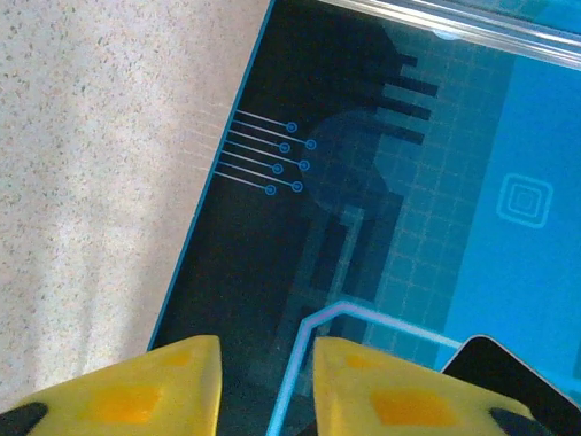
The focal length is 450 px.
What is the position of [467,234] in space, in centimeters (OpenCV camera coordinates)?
(27.5, 2.5, 71.4)

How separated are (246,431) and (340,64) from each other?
0.60 metres

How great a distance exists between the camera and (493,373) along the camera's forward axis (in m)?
0.16

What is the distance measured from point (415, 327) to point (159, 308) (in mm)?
381

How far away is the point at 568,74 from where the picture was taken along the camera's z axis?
0.74 meters

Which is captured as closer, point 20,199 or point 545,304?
point 20,199

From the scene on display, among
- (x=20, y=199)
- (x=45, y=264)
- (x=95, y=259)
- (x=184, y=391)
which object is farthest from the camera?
(x=95, y=259)

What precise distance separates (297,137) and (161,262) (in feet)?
1.02

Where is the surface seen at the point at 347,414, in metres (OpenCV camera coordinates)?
(0.008, 0.028, 0.066)

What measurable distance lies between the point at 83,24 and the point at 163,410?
0.25m

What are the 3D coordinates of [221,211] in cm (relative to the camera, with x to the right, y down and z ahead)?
(-11.2, -1.1, 71.5)

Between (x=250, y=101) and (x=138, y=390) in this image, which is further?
(x=250, y=101)

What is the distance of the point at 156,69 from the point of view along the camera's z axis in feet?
1.17

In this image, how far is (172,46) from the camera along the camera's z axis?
0.37m

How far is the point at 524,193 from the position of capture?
0.72 metres

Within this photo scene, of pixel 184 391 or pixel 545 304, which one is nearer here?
pixel 184 391

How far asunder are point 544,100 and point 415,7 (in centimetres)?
25.9

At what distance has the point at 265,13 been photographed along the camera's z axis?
0.68 metres

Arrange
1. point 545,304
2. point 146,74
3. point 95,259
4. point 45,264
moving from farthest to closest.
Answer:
1. point 545,304
2. point 95,259
3. point 146,74
4. point 45,264

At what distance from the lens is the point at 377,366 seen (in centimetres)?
7.7

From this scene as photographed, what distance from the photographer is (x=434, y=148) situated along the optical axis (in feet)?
2.40

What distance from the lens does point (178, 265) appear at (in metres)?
0.68

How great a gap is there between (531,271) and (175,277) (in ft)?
1.78
